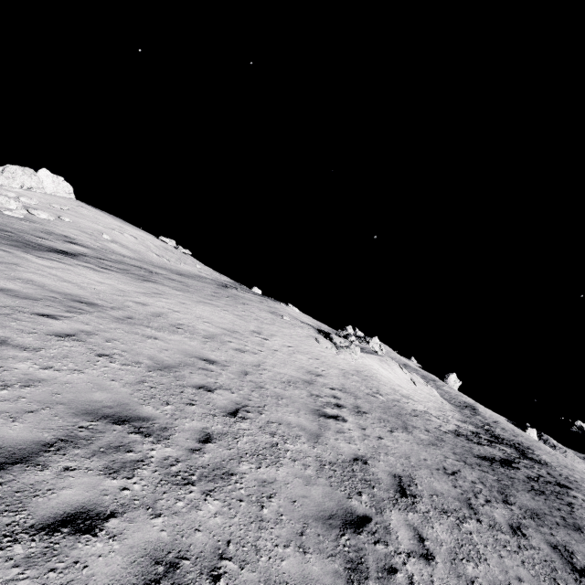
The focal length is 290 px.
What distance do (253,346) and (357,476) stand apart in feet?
23.1

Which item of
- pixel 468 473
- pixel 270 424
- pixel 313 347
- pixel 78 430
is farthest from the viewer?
pixel 313 347

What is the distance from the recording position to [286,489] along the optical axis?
483cm

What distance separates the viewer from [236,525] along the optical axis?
372cm

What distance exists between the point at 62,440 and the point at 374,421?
9296mm

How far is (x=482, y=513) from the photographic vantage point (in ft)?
23.4

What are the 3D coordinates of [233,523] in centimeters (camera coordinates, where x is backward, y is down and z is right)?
(-373, 294, -75)

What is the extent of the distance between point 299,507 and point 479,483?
7764mm

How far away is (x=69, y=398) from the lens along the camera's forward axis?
4.66 meters

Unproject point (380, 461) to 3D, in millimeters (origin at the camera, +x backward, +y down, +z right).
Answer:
(-7516, 4333, 2266)

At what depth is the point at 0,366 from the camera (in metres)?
4.67

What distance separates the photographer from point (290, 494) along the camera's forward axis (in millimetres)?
4762

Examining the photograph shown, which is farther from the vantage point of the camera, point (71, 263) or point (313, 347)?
point (313, 347)

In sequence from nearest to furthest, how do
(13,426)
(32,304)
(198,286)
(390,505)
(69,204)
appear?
(13,426) → (390,505) → (32,304) → (198,286) → (69,204)

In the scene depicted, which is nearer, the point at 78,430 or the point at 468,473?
the point at 78,430

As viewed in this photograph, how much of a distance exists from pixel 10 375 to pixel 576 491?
2100cm

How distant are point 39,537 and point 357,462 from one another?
5.96 m

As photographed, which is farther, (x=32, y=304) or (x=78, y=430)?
(x=32, y=304)

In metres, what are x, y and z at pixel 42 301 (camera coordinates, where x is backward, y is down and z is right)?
(-7.76, 0.23, -6.63)

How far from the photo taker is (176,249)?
30594 millimetres

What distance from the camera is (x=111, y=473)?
12.0 ft

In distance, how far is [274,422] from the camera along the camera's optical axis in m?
6.96

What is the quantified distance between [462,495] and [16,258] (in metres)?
15.5
